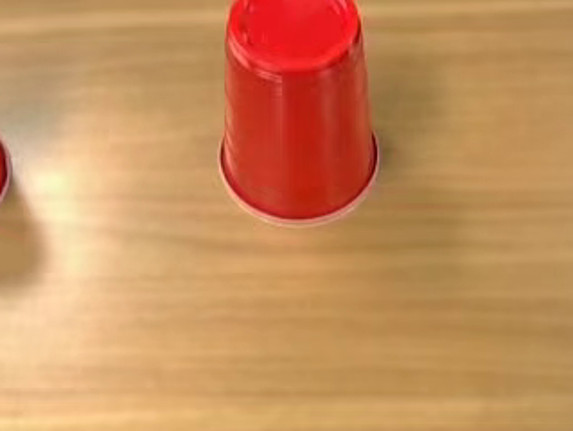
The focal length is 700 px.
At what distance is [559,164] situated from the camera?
0.42 meters

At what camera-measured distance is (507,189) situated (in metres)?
0.41

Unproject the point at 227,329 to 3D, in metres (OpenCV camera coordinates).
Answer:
(-0.032, 0.062, 0.375)

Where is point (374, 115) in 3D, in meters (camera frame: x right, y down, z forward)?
(0.055, -0.062, 0.438)

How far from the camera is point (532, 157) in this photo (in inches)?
16.52

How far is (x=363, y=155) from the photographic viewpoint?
390 mm

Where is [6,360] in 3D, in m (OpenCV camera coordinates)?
(-0.150, 0.078, 0.372)

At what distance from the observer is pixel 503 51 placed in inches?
18.08

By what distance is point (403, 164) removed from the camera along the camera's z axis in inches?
16.57

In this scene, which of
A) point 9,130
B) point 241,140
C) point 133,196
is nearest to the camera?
point 241,140

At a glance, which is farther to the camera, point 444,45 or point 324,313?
point 444,45

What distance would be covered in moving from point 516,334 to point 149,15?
0.32m

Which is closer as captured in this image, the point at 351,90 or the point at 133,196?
the point at 351,90

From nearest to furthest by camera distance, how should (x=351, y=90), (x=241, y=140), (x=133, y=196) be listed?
(x=351, y=90) → (x=241, y=140) → (x=133, y=196)

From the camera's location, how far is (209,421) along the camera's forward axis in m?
0.35

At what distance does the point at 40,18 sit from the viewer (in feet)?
1.60

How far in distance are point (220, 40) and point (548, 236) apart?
24.5 centimetres

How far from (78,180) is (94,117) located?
0.05 meters

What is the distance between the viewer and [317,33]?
1.059ft

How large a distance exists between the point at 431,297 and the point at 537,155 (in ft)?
0.38

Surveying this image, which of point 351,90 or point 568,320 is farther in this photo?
point 568,320

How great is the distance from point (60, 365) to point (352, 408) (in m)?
0.16

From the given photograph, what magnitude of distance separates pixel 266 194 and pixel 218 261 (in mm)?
47
